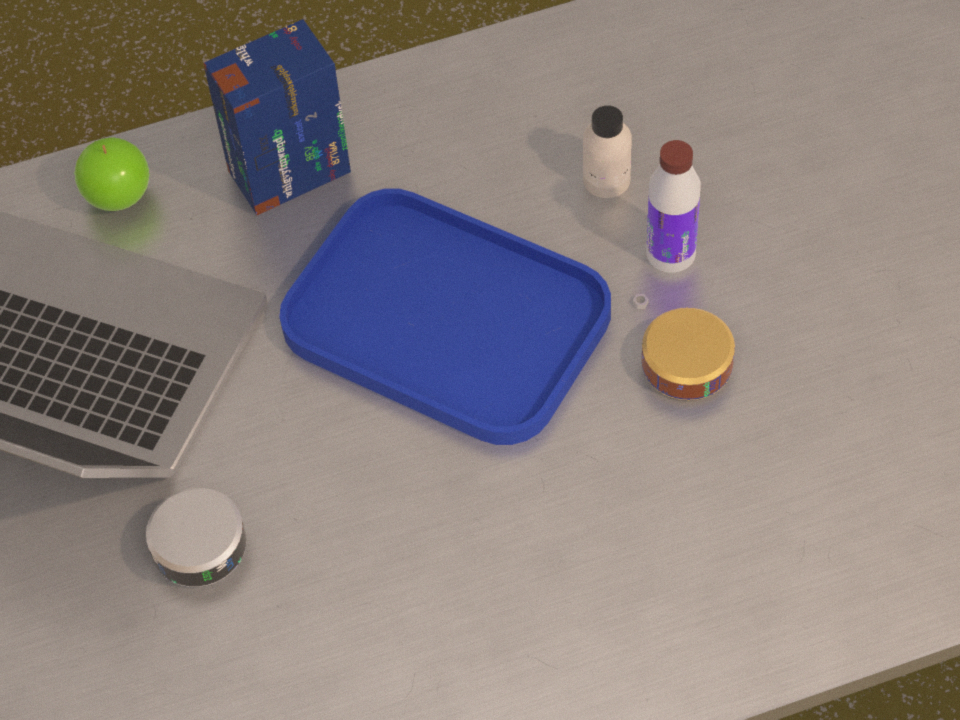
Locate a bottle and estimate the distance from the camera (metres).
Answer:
[673, 209], 1.929 metres

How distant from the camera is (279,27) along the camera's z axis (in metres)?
3.40

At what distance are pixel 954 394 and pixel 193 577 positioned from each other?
70.9 cm

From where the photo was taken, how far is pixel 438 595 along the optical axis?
183.1 cm

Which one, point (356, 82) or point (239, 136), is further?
point (356, 82)

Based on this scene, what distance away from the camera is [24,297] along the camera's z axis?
201.3cm

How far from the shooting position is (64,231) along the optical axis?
2056mm

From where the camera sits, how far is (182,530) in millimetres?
1838

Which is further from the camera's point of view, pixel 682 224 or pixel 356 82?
pixel 356 82

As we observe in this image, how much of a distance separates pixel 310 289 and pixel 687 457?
402 mm

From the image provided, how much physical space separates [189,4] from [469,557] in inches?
71.62

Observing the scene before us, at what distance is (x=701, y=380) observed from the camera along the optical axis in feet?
6.24

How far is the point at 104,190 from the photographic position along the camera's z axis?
2.03m

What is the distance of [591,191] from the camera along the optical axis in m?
2.06

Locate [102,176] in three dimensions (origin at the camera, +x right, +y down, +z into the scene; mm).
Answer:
(-366, -178, 2030)

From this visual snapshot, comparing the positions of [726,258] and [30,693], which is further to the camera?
[726,258]

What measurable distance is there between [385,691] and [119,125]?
1.72 m

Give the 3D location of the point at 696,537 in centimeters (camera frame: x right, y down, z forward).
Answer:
(19.1, 15.7, 185.1)
